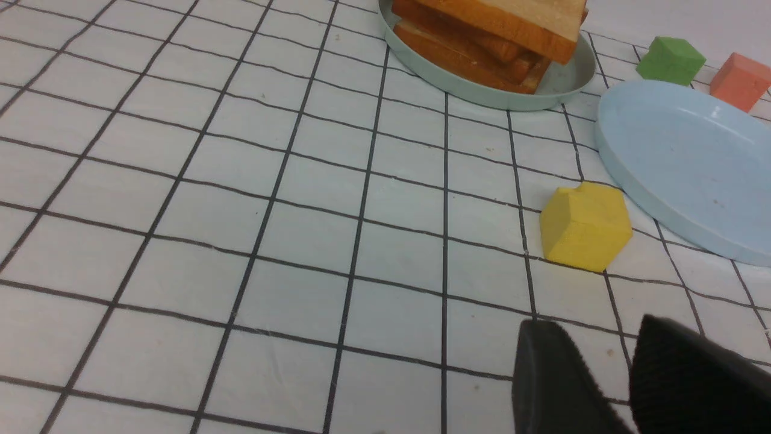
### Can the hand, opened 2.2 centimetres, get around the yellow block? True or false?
False.

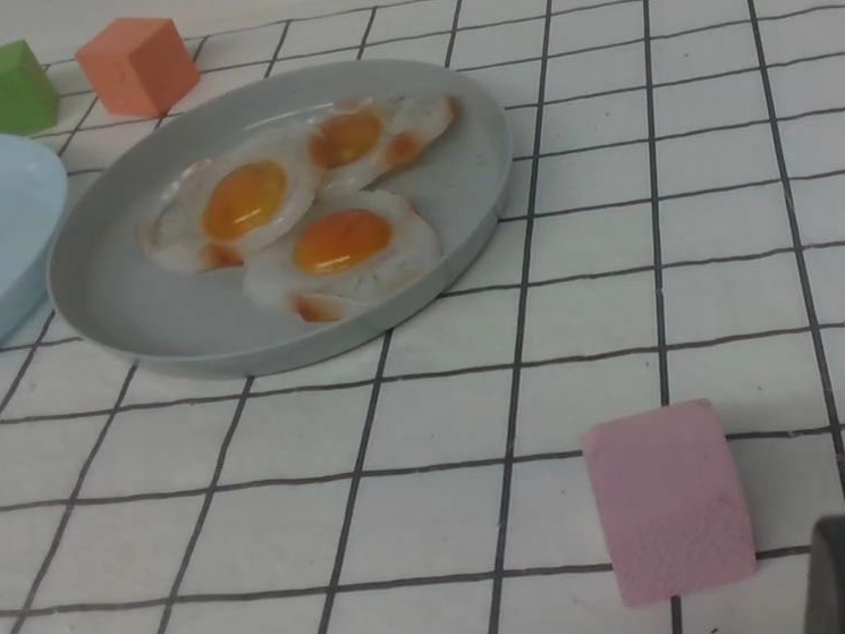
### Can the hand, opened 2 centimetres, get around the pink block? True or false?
False.

